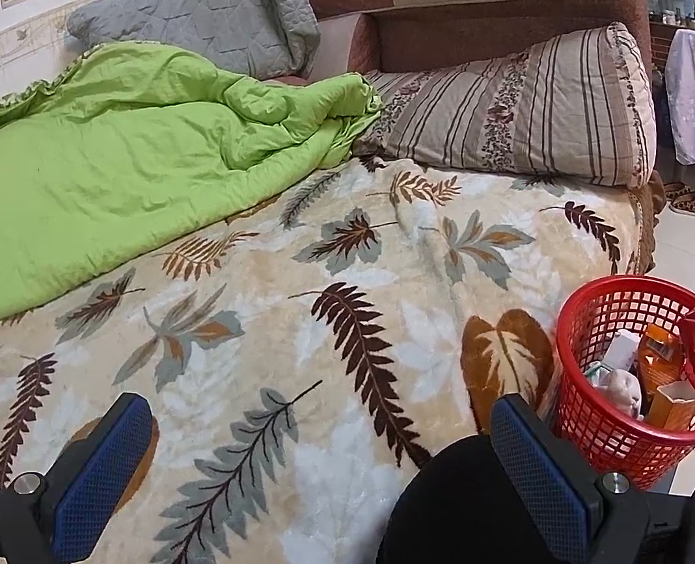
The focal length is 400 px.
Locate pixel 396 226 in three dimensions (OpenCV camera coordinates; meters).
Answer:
(0.067, -0.075, 0.538)

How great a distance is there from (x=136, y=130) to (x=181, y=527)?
2.403ft

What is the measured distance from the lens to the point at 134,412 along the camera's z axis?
0.093m

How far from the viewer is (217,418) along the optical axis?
0.959ft

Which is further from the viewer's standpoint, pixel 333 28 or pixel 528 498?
pixel 333 28

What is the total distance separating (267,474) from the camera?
0.812 feet

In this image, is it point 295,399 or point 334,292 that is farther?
point 334,292

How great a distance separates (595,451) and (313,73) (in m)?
1.094

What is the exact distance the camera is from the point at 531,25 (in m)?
0.641

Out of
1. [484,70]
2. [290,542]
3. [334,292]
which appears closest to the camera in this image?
[290,542]

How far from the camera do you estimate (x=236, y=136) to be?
755 millimetres

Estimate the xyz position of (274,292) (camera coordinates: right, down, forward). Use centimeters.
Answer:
(-8.1, 1.1, 43.9)

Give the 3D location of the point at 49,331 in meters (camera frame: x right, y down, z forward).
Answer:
(-0.416, 0.070, 0.444)

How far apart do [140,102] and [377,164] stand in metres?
0.523

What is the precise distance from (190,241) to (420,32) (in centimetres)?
76.0

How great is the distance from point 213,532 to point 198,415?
0.108m

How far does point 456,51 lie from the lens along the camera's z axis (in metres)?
0.816

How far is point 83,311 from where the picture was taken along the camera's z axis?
47.8 cm

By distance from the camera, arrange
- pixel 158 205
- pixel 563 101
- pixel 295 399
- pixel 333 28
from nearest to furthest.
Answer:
pixel 295 399 → pixel 563 101 → pixel 158 205 → pixel 333 28

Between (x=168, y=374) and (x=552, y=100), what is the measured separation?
0.684m

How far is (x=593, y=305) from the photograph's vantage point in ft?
1.151

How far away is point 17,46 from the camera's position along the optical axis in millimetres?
595

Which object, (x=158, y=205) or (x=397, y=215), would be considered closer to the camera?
(x=397, y=215)
